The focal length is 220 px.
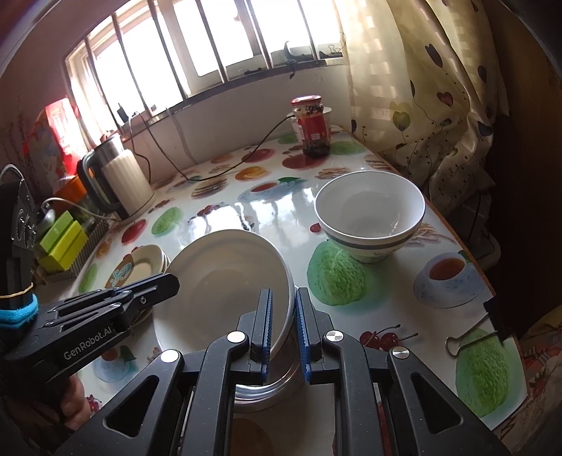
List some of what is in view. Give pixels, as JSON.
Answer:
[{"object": "steel bowl", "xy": [266, 382]}]

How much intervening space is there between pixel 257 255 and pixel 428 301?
174 mm

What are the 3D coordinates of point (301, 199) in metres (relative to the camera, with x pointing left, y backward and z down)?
(-0.034, -0.350, -0.065)

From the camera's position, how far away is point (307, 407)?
0.139 m

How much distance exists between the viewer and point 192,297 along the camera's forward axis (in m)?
0.162

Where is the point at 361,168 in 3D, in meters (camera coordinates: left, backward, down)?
(-0.150, -0.370, -0.131)

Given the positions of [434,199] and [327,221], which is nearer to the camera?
[327,221]

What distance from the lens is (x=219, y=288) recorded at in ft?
0.538

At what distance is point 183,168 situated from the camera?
2.192ft

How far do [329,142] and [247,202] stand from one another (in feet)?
0.763

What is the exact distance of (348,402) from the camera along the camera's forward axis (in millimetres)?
45

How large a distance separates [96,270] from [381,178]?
0.606m

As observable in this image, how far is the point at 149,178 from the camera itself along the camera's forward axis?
65.7cm

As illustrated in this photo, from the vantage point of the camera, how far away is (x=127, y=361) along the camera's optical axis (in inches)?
7.94

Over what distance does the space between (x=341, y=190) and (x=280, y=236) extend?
10.8cm

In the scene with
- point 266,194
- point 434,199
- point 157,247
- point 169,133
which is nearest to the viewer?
point 157,247

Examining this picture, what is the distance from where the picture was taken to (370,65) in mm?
367

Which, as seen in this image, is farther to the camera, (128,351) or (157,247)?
(157,247)
